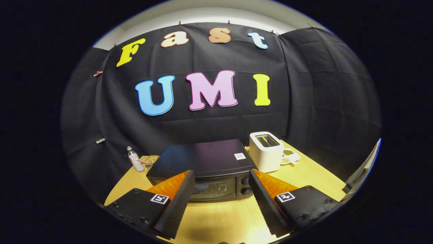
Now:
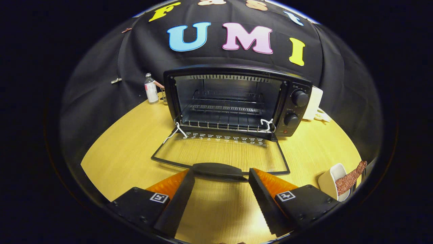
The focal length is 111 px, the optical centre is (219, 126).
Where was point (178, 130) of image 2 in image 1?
hidden
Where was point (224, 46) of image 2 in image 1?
[190, 107]
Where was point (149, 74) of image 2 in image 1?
[129, 148]
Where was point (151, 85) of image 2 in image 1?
[134, 158]
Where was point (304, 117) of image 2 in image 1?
[272, 170]
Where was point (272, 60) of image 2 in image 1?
[237, 111]
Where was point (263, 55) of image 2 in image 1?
[229, 108]
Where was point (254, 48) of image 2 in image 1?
[219, 102]
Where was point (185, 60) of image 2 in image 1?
[158, 125]
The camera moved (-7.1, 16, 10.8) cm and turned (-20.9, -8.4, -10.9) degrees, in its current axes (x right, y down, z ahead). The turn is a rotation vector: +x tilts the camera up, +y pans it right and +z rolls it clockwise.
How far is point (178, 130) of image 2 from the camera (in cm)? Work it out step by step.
In image 1: hidden, so can't triangulate
Depth ≈ 27.3 cm
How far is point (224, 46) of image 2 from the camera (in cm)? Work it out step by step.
In image 1: (190, 107)
Lens distortion: too large to triangulate
Depth ≈ 54.6 cm
